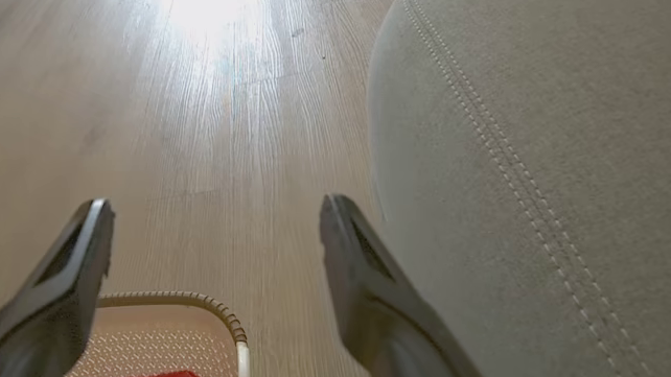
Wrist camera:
Pixel (26, 75) is how far from pixel (19, 148)? (Unit: mm) Just the number.
Answer:
326
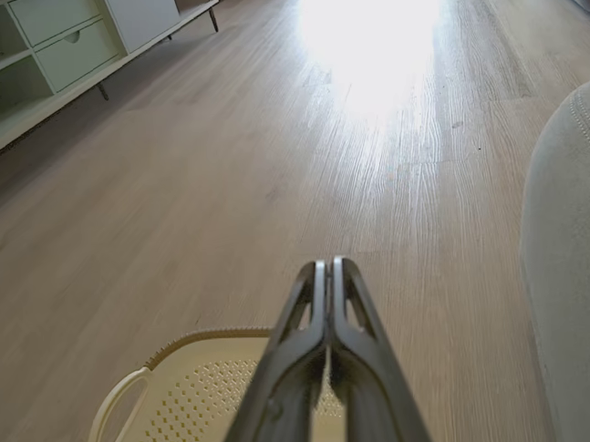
Pixel (526, 138) is how far from pixel (412, 0)? (Unit: mm) Just the number.
Answer:
1513
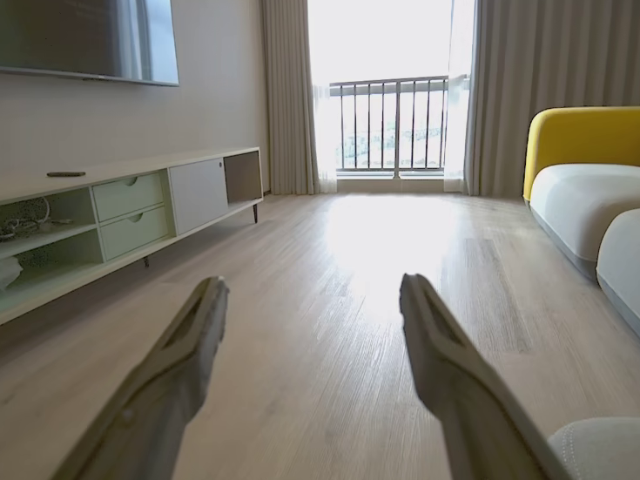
Pixel (368, 41) is how far from pixel (182, 261)? (Unit: mm) Just the number.
Answer:
2455
